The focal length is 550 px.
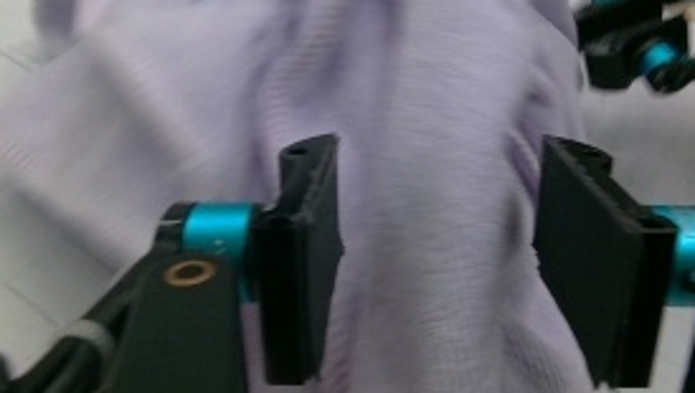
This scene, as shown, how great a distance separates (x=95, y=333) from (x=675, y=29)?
0.719 ft

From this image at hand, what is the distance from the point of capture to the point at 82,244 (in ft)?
0.572

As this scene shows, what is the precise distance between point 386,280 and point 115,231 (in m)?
0.084

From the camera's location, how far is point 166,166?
144mm

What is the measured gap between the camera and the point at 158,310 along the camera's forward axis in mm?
63

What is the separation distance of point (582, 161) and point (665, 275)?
1.06 inches

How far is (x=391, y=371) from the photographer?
100 mm

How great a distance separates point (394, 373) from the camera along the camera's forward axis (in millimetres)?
100

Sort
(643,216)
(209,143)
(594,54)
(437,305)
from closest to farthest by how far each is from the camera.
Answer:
(643,216), (437,305), (209,143), (594,54)

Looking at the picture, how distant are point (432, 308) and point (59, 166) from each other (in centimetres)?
12.1

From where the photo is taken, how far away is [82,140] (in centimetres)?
16.2

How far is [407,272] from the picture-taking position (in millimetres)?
101

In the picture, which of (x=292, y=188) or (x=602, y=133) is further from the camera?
(x=602, y=133)

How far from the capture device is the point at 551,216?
0.095 metres

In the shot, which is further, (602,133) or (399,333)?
(602,133)

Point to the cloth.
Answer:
[381, 41]

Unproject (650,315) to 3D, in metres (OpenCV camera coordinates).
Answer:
(0.040, 0.016, 0.070)

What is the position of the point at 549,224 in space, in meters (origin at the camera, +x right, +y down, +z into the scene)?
(0.036, 0.005, 0.096)
